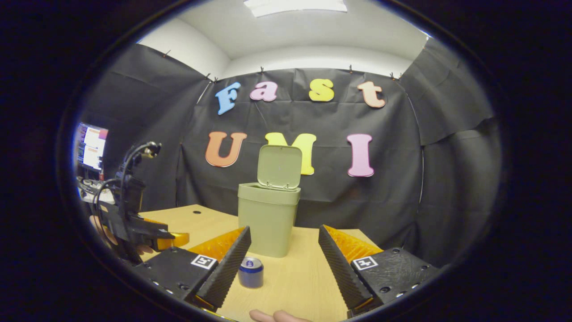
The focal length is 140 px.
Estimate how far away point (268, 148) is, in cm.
61.5
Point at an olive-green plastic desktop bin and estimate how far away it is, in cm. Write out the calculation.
Location: (269, 197)
Opposite edges: (237, 194), (297, 204)
Size in the image = sqrt((297 - 237)^2 + (204 - 194)^2) = 61 px
Actual size ≈ 19.1 cm
Depth = focal length * actual size / size in the image = 140 * 19.1 / 61 = 43.8 cm
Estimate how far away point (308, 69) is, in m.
0.938
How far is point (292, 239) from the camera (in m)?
0.609
